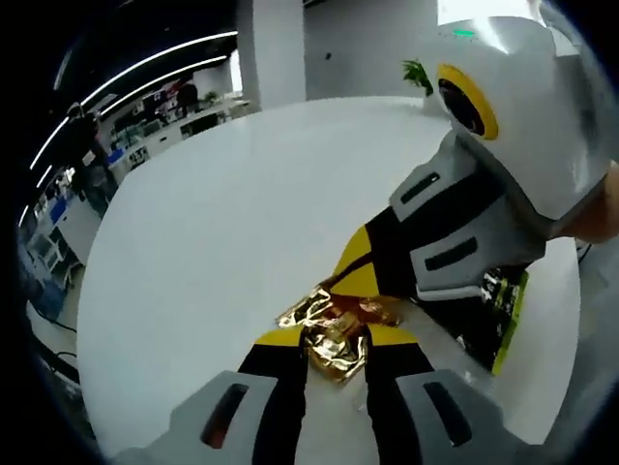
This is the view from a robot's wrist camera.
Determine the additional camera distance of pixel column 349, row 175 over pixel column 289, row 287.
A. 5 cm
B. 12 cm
B. 12 cm
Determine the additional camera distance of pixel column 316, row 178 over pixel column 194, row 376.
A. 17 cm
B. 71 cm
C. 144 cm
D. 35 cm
A. 17 cm
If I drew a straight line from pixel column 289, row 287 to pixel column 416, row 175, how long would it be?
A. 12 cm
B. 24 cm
A. 12 cm
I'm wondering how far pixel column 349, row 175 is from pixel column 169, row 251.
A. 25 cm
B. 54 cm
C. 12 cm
A. 25 cm
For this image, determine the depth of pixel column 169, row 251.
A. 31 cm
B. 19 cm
B. 19 cm
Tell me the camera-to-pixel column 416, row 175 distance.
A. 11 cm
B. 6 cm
A. 11 cm
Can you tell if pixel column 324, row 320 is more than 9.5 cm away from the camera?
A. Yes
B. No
A. Yes
